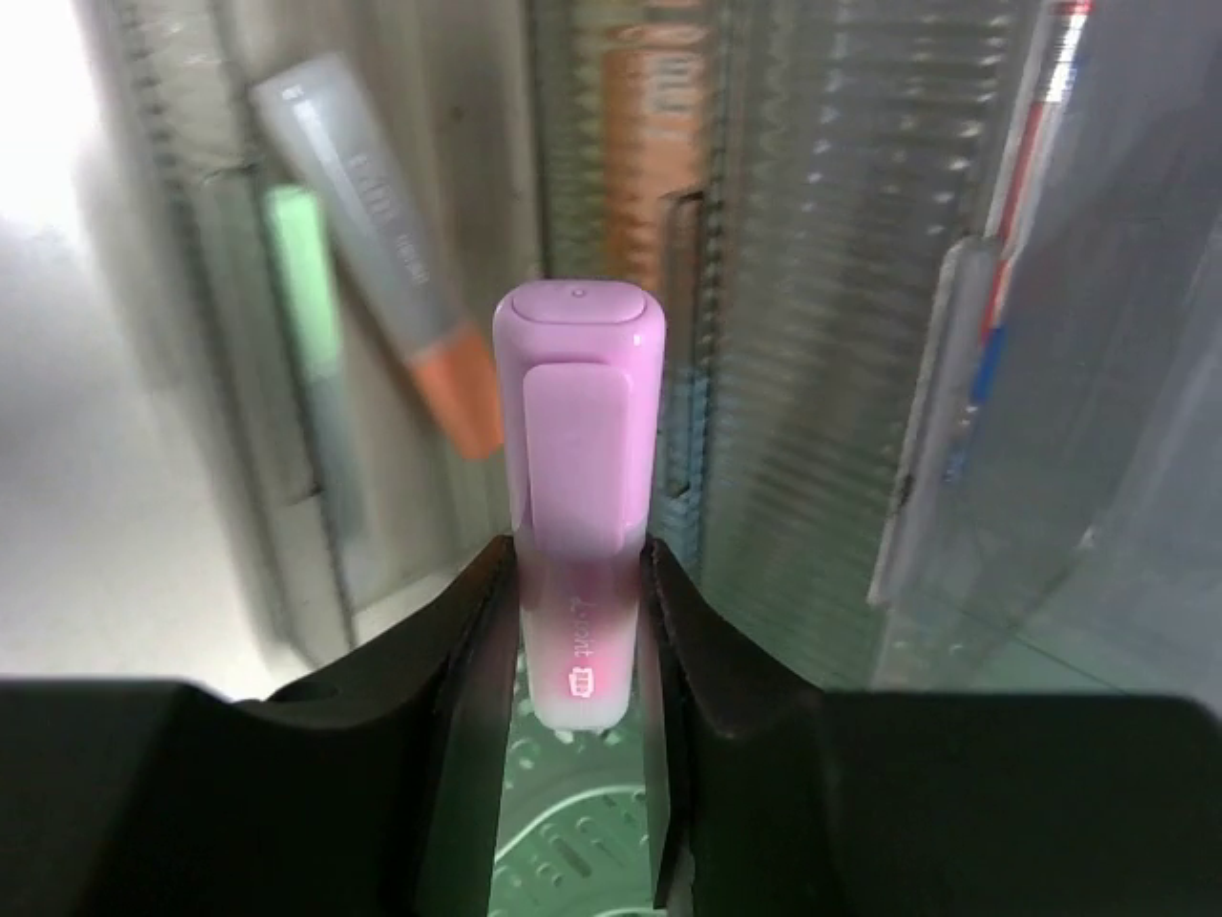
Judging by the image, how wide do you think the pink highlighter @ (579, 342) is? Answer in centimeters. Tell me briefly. The pink highlighter @ (579, 342) has a width of 2.3 centimeters.
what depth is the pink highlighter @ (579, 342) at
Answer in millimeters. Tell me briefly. Along the camera's viewing axis, the pink highlighter @ (579, 342) is 107 millimeters out.
